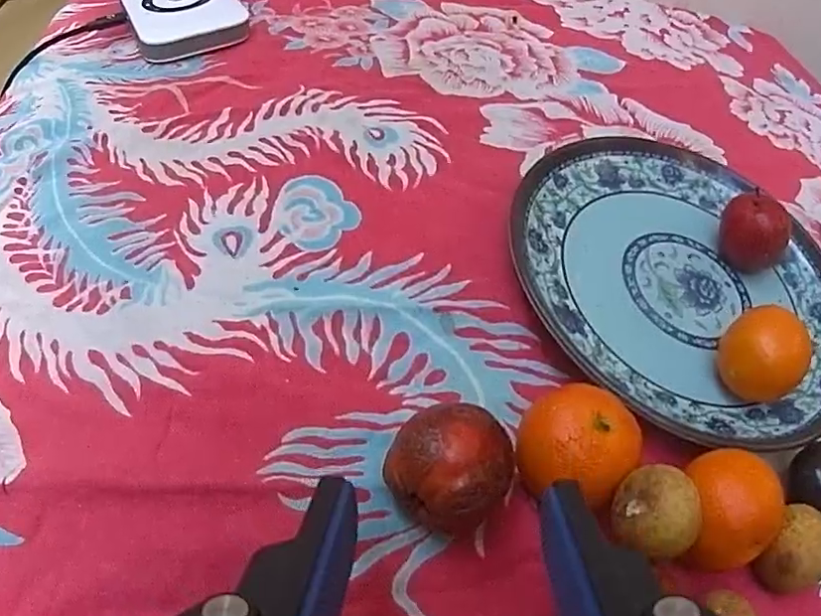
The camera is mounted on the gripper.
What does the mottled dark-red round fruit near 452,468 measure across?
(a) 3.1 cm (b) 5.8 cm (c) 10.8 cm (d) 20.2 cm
a
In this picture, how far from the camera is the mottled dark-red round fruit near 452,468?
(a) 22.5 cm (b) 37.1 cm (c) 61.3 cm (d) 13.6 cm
d
